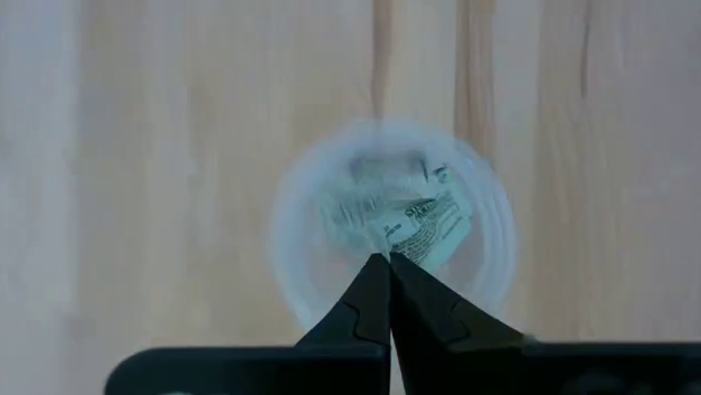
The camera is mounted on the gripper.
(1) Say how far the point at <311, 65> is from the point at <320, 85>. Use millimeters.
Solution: 14
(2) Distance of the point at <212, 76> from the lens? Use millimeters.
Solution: 227
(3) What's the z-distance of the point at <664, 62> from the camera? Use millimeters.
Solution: 207
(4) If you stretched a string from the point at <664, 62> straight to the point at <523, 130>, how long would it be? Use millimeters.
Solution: 88
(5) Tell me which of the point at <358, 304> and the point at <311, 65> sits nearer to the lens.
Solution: point at <358, 304>
